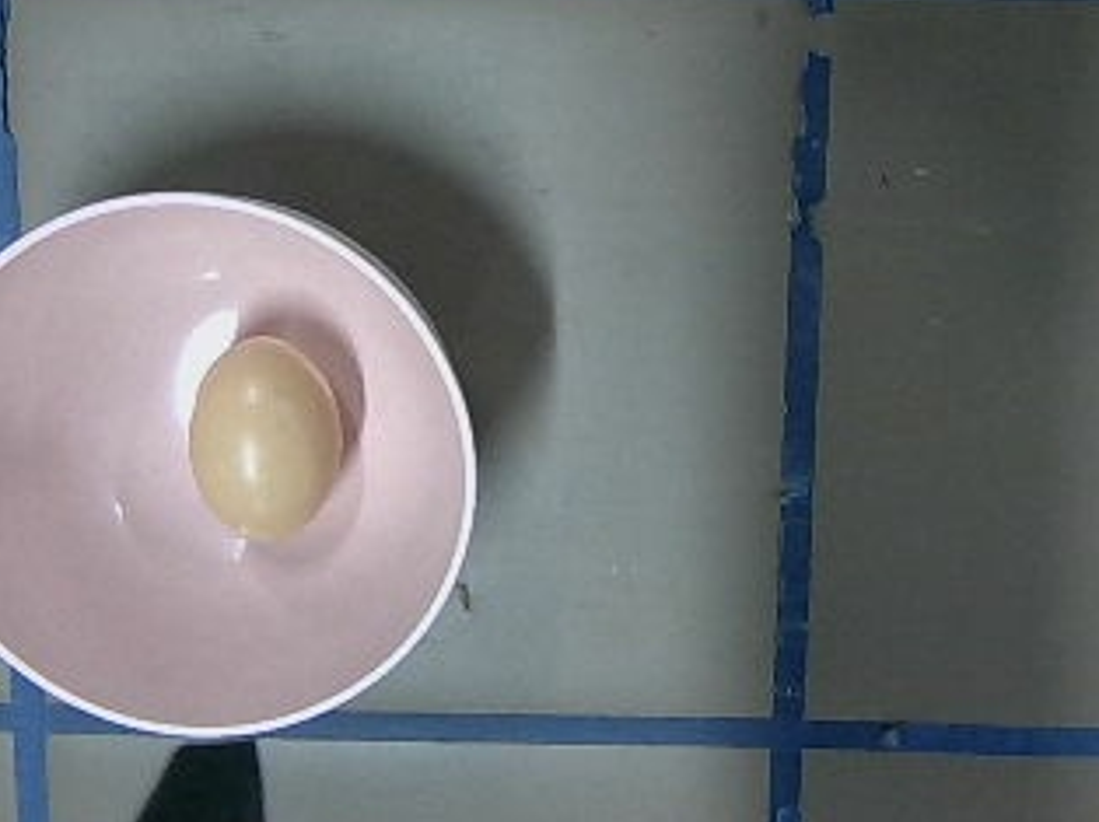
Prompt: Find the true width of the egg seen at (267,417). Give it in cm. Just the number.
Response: 4.2

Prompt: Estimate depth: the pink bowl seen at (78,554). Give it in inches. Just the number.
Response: 18.4

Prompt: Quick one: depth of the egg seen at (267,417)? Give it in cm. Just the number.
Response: 45.5

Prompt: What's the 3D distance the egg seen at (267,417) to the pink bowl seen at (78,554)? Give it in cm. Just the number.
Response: 7.2

